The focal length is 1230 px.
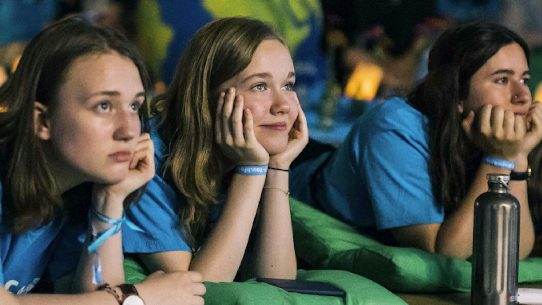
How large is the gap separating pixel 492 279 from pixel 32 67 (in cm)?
132

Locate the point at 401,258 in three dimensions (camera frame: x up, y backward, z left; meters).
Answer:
(-0.28, -3.27, -0.35)

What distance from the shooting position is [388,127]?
331cm

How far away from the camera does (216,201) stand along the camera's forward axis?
2944mm

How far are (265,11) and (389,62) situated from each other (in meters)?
1.70

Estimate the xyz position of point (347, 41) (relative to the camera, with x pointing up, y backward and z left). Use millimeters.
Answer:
(716, -7977, -496)

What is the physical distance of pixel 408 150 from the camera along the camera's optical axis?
3304 mm

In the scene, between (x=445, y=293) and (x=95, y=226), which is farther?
(x=445, y=293)

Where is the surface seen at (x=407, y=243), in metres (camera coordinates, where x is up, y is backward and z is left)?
(-0.26, -3.45, -0.38)

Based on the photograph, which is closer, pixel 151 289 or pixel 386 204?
pixel 151 289

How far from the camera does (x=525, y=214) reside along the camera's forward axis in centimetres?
333

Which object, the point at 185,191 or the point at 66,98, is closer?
the point at 66,98

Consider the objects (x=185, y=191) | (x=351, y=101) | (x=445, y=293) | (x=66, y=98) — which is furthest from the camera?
(x=351, y=101)

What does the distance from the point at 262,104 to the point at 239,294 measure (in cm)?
46

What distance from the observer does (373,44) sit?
8.10 m

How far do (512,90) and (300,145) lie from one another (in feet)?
2.04

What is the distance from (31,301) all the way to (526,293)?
1.43 metres

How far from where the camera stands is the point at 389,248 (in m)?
3.34

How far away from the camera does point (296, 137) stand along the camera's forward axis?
3.03 metres

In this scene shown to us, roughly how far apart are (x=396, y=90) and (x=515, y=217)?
362 centimetres

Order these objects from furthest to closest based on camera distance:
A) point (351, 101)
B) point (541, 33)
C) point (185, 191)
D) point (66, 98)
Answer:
point (541, 33) → point (351, 101) → point (185, 191) → point (66, 98)

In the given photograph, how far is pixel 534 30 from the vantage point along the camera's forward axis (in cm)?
1247

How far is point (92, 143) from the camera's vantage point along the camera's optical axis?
2.36 metres
